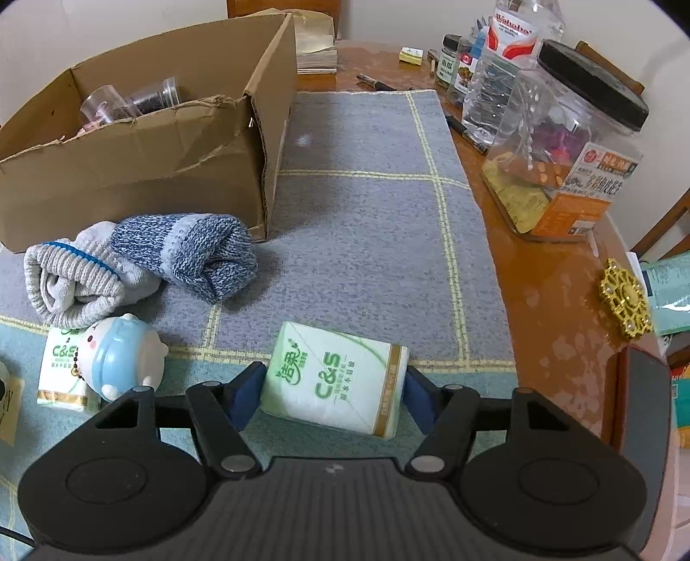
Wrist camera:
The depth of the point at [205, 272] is six inches.
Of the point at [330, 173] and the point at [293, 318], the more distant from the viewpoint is the point at [330, 173].
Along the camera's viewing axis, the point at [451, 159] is ten inches out.
